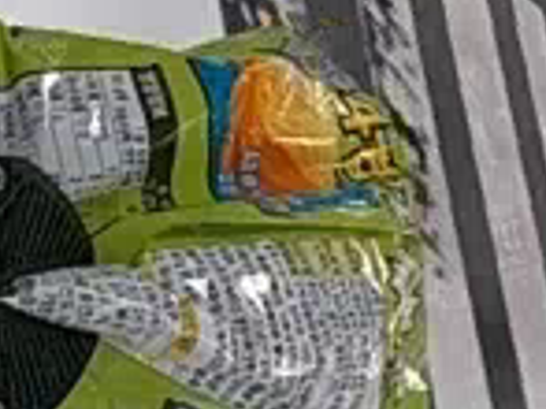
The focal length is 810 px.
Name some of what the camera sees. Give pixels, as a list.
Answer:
- green bag (273, 310)

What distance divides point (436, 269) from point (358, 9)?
0.857 meters

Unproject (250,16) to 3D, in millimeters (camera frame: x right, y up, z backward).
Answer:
(-50, 460, -2073)

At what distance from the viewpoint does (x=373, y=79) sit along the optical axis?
254.5 centimetres

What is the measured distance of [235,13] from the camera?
2026mm

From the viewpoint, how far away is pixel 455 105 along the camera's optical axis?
9.995 feet

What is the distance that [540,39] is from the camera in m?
4.336

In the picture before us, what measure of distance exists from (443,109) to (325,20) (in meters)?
0.747

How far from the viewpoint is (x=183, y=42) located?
0.552 m

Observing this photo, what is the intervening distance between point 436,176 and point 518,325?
2.335ft

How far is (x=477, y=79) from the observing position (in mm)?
3334

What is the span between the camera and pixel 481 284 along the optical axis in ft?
9.185

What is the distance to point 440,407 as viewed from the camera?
2.309m

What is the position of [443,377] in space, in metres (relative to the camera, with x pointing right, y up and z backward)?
(0.518, -0.523, -2.373)
